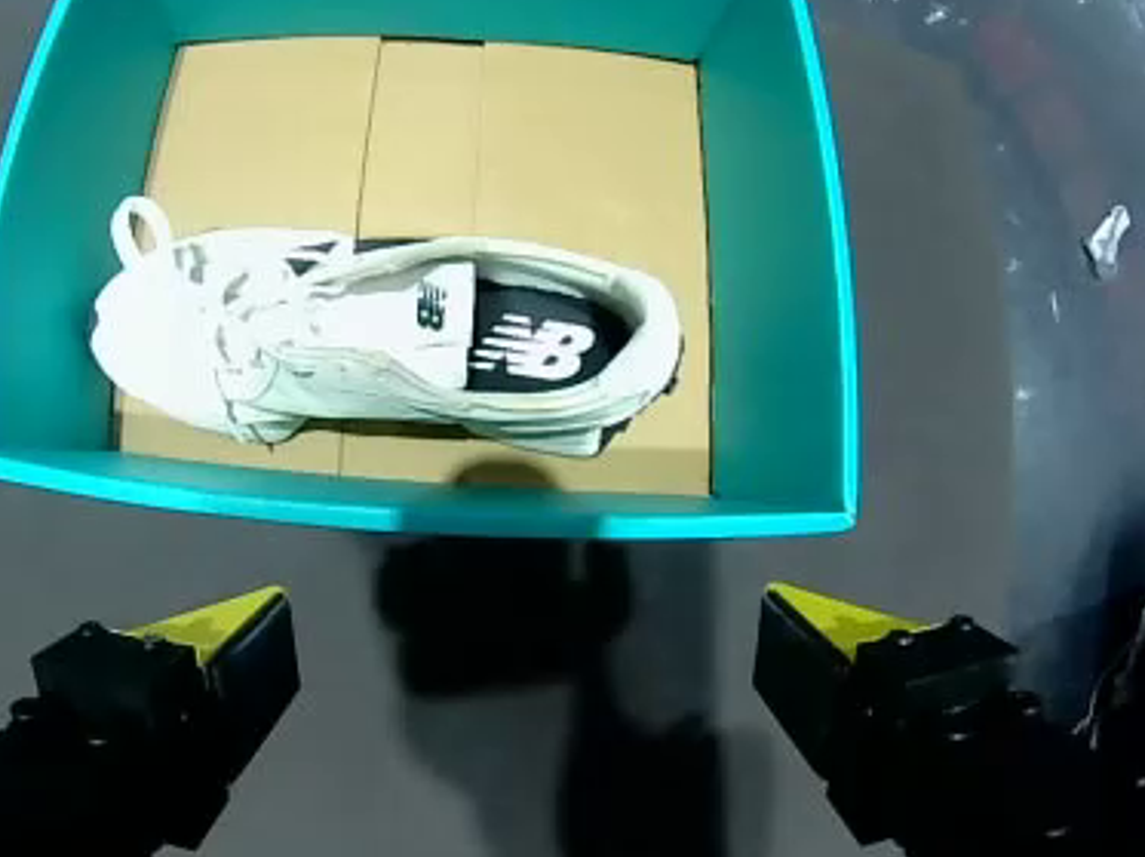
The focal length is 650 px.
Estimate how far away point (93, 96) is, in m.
0.269
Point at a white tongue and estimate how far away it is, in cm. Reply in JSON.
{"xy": [412, 320], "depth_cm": 25.5}
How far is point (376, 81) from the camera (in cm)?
37.1
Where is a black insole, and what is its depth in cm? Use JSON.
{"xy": [535, 336], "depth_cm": 30.8}
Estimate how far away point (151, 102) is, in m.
0.339
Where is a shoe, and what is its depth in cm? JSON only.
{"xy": [250, 333], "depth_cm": 25.9}
